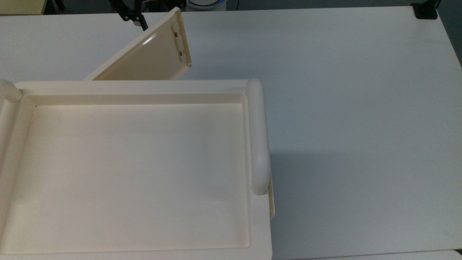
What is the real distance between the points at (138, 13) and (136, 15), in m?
0.005
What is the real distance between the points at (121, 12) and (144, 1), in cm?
4.5
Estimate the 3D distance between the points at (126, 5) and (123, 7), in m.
0.020
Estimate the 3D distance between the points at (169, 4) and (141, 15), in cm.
6.3
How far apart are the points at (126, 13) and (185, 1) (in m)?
0.107
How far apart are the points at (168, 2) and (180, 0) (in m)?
0.021
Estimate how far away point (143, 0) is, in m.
0.567
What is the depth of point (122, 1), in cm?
57.8
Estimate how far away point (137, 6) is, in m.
0.568
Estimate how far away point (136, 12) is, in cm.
58.0
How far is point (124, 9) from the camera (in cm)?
57.4
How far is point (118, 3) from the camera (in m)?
0.564
